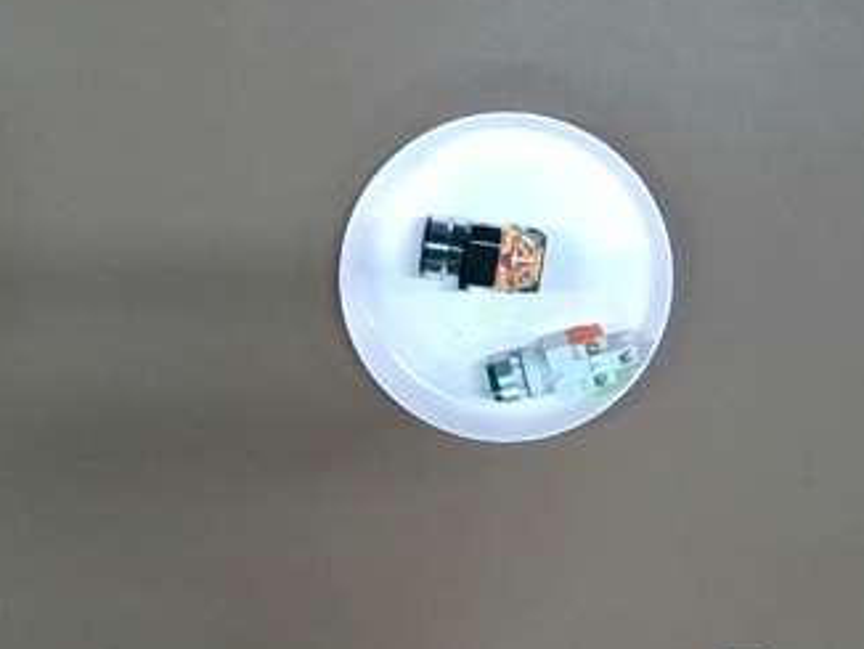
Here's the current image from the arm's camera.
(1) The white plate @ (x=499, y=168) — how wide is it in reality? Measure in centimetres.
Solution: ~18.5 centimetres
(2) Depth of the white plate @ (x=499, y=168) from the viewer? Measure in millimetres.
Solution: ~569 millimetres
